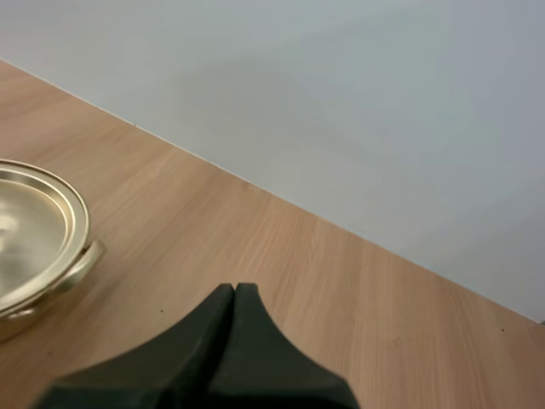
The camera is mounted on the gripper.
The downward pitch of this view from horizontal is 37 degrees.
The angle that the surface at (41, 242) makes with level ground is 6 degrees.
